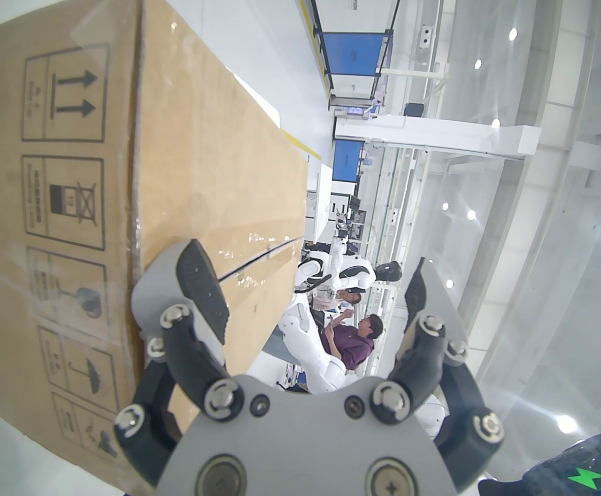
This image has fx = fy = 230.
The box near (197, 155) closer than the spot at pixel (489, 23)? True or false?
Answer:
true
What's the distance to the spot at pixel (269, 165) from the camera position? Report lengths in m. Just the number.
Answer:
0.197
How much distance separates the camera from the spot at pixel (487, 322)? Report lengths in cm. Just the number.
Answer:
433.7
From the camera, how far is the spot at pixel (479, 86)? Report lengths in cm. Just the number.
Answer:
425.7
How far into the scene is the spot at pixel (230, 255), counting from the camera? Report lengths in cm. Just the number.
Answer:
15.4
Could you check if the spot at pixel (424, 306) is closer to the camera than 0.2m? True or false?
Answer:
true
